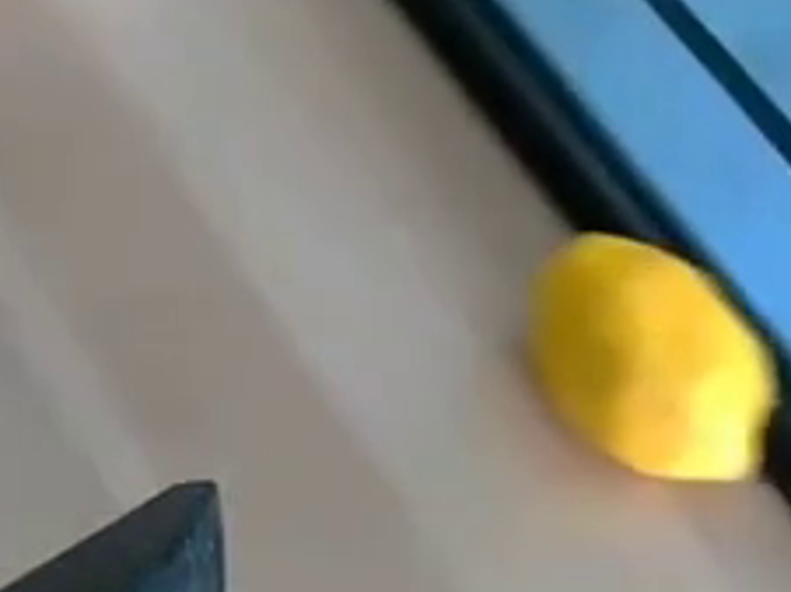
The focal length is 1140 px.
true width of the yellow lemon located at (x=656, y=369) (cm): 6
